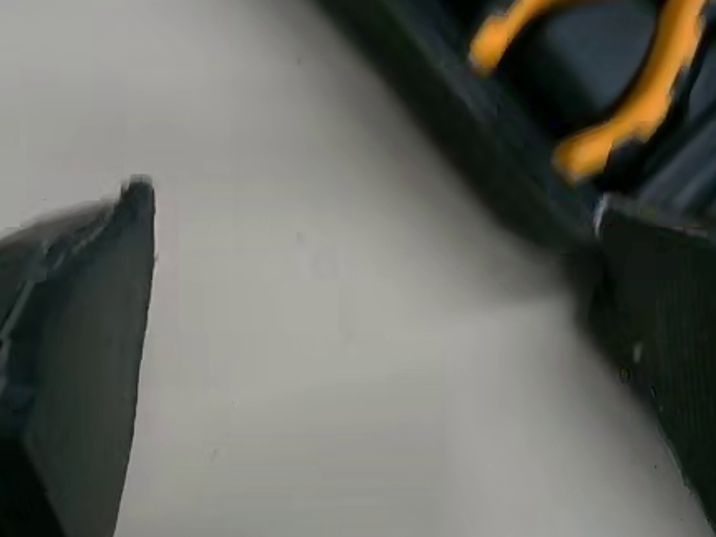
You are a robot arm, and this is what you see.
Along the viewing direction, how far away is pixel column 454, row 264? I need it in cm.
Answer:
15.0 centimetres
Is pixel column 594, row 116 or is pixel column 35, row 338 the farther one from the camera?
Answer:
pixel column 594, row 116
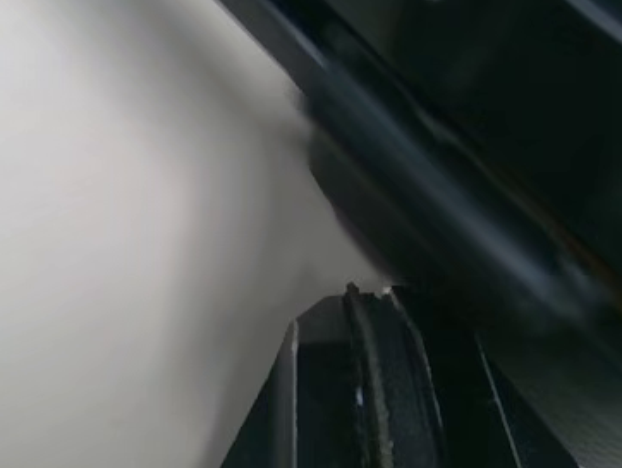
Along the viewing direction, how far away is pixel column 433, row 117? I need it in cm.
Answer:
6.8 centimetres
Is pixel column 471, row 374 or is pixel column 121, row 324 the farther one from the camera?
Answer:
pixel column 121, row 324
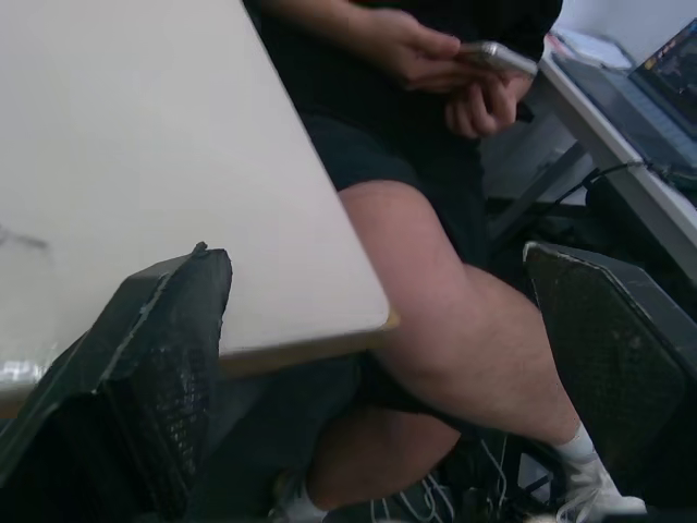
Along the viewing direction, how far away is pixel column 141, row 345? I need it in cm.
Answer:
6.1 centimetres
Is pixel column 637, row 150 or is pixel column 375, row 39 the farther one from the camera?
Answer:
pixel column 637, row 150
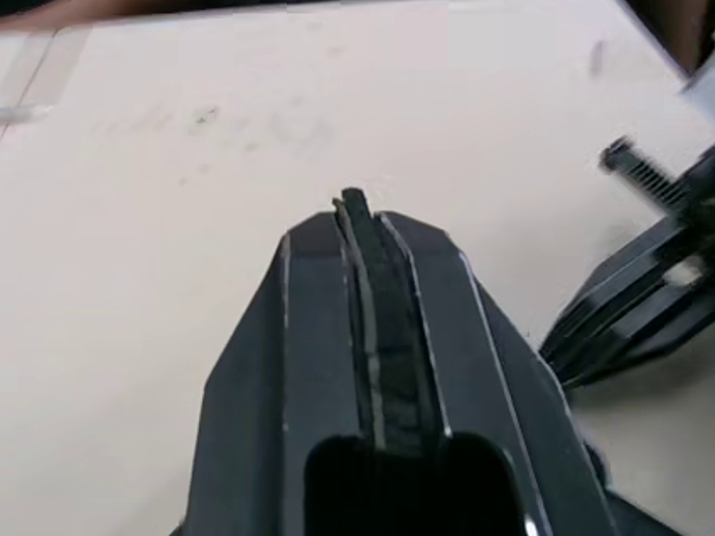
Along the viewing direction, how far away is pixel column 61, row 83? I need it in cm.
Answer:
48.2 centimetres
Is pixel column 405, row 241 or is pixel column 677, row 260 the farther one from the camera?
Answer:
pixel column 677, row 260
